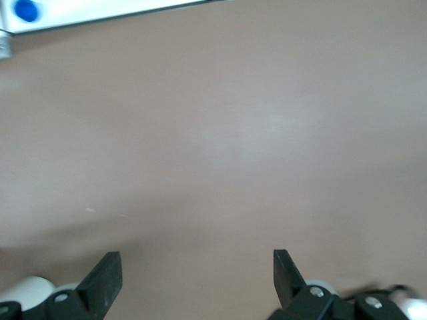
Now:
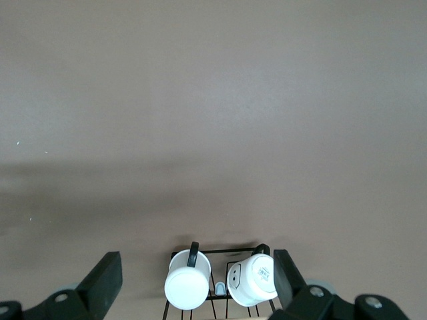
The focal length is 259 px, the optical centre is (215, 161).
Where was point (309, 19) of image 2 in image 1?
[388, 31]
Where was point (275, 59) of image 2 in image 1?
[361, 77]
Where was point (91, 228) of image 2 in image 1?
[182, 301]
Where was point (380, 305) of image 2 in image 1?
on the gripper
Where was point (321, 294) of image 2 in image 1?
on the gripper
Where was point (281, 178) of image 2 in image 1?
[390, 203]
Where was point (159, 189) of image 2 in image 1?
[257, 239]
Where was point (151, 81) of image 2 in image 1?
[234, 119]
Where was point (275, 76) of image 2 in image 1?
[363, 94]
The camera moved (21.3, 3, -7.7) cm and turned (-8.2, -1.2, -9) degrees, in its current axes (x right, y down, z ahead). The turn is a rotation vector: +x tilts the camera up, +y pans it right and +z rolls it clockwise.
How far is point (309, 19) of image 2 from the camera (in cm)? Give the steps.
Match in image 1: (388, 31)
Lens distortion: small
Corrected for the turn = (388, 31) rotated by (8.2, 1.2, 9) degrees = (434, 11)
Parallax in x = 434 - 309 = 125 px
Pixels from centre = 434 - 215 = 219 px
Depth = (focal length · move right - pixels from centre · move ahead) / parallax = (259 · 21.3 - 219 · (-7.7)) / 125 = (5516.7 - (-1686.3)) / 125 = 7203 / 125 = 57.6 cm
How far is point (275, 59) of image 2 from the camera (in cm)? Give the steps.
Match in image 1: (361, 77)
Lens distortion: small
Corrected for the turn = (361, 77) rotated by (8.2, 1.2, 9) degrees = (391, 59)
Parallax in x = 391 - 275 = 116 px
Pixels from centre = 391 - 215 = 176 px
Depth = (focal length · move right - pixels from centre · move ahead) / parallax = (259 · 21.3 - 176 · (-7.7)) / 116 = (5516.7 - (-1355.2)) / 116 = 6871.9 / 116 = 59.2 cm
